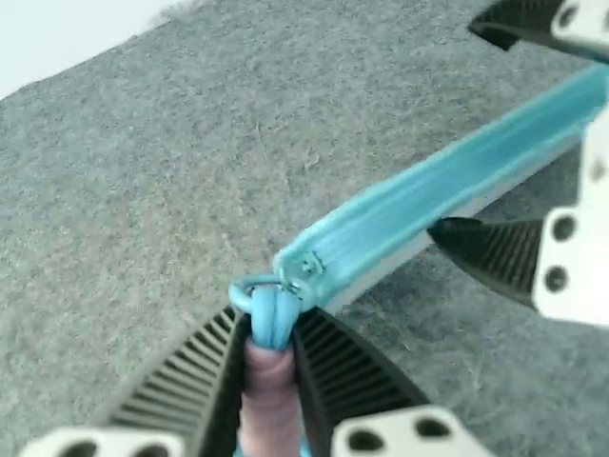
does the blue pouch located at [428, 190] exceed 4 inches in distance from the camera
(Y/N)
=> Y
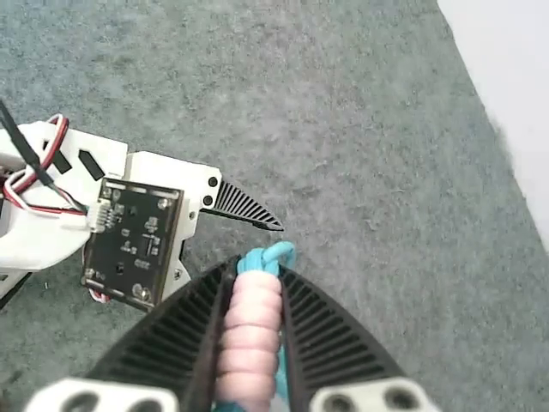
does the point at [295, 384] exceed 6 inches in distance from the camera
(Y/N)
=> N
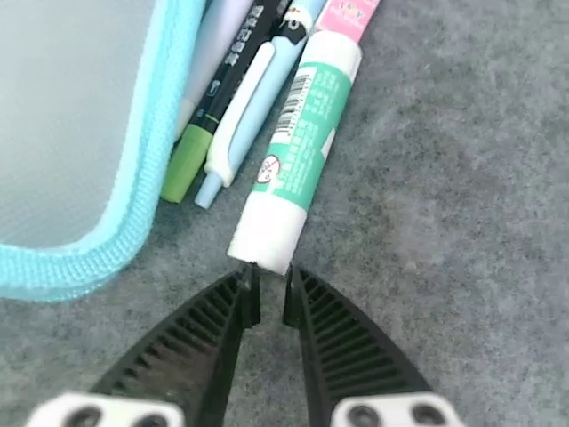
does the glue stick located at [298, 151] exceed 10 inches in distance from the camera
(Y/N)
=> N
